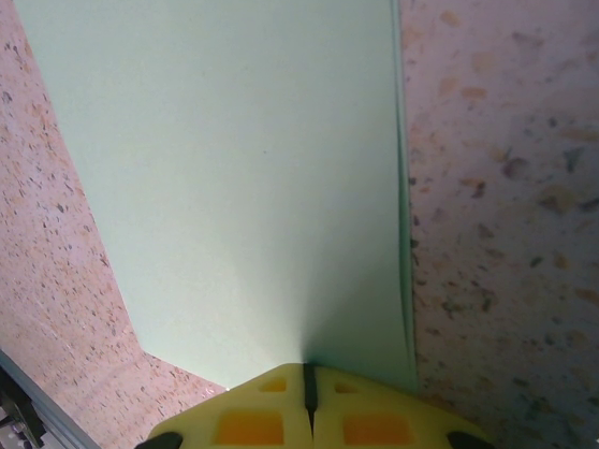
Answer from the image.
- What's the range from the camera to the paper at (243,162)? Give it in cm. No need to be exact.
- 8 centimetres
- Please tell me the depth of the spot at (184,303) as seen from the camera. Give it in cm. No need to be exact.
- 12 centimetres
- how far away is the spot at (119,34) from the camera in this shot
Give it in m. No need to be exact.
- 0.09 metres
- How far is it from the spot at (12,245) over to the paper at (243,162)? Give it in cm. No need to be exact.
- 17 centimetres
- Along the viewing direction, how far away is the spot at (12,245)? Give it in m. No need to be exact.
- 0.20 metres
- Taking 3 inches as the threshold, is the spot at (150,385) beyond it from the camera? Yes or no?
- yes
